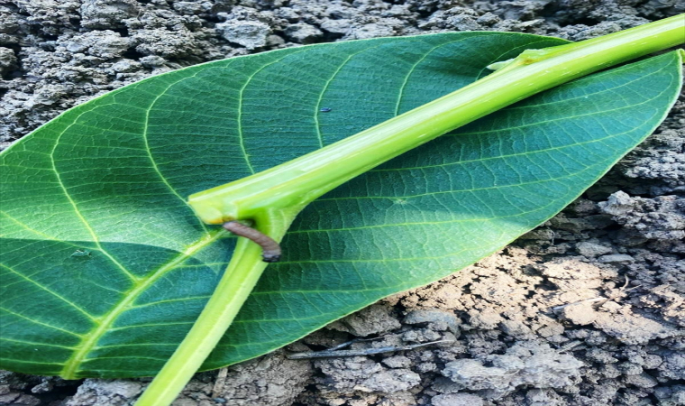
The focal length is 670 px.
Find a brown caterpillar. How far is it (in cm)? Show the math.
Pixel: (258, 238)
Edges: (229, 221), (279, 256)
Span in the image = √((279 − 229)² + (256 − 221)²) = 61 px
True span ≈ 1.4 cm
Distance from the camera = focal length × true span ÷ span in the image = 670 × 1.4 ÷ 61 = 15.4 cm
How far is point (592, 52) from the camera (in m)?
0.193
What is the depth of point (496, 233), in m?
0.176
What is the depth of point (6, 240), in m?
0.167
